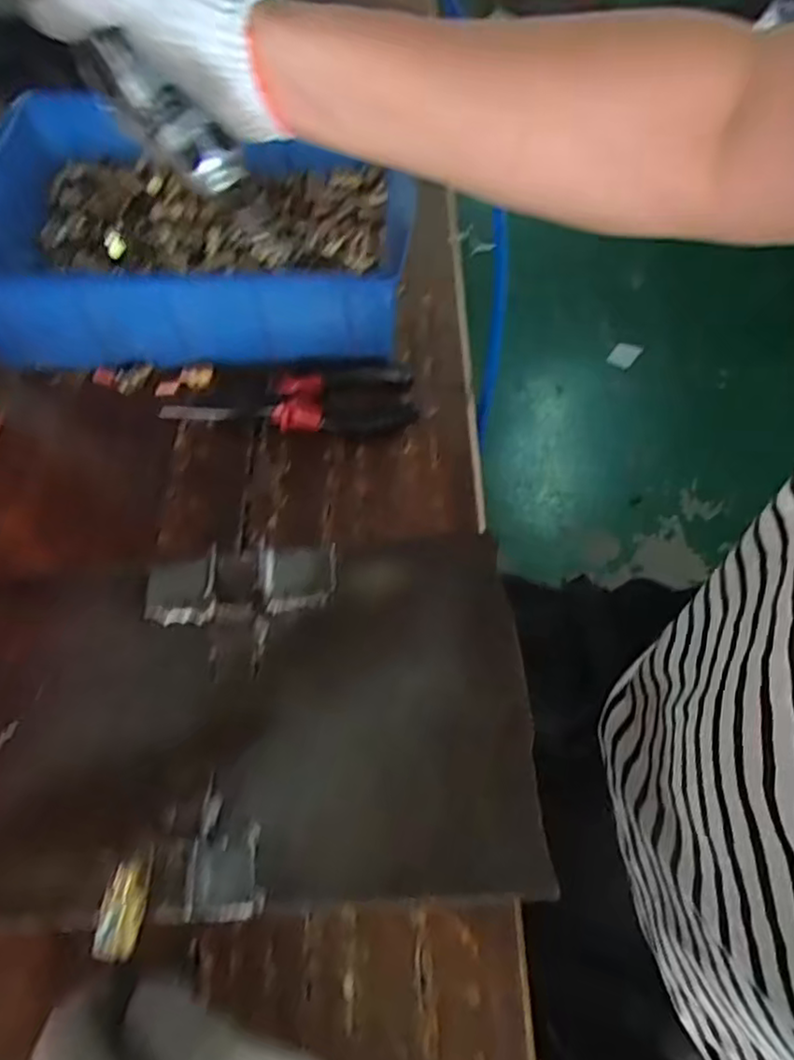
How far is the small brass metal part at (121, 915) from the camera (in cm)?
22.7
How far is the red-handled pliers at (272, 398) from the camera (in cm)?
43.9
